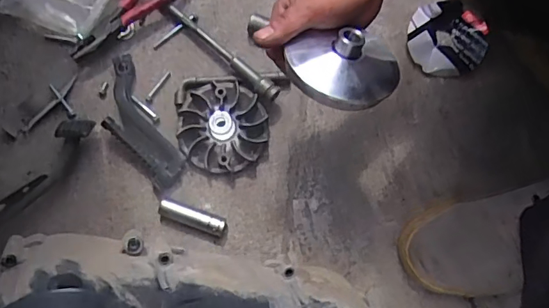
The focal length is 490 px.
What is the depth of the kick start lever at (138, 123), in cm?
60.0
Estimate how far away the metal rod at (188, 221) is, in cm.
58.1
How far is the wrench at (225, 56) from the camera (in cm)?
62.4
